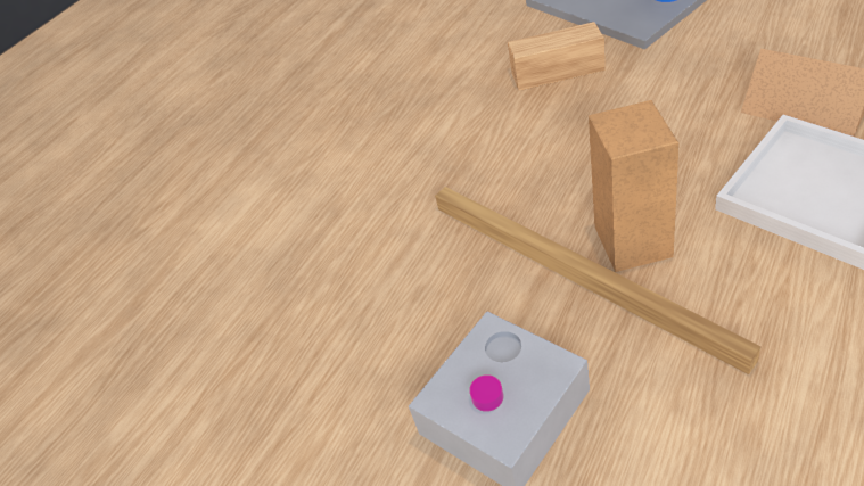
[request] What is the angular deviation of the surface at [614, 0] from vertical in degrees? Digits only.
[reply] 90
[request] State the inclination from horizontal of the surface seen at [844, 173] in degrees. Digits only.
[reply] 0
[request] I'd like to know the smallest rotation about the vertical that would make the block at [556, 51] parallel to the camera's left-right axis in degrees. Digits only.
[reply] 8
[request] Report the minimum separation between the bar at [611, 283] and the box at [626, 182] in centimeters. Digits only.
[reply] 1
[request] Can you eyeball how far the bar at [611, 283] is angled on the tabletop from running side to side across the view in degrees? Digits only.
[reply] 43
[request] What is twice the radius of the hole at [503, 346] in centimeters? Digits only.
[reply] 2
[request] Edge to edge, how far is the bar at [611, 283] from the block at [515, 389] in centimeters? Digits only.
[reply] 6
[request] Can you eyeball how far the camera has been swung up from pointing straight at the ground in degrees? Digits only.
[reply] 44
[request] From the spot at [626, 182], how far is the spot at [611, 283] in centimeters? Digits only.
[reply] 7
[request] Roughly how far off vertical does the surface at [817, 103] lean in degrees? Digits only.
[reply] 43
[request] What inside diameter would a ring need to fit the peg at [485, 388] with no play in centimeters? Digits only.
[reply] 2
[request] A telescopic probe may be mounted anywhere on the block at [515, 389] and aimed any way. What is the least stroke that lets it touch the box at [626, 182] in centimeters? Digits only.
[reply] 9
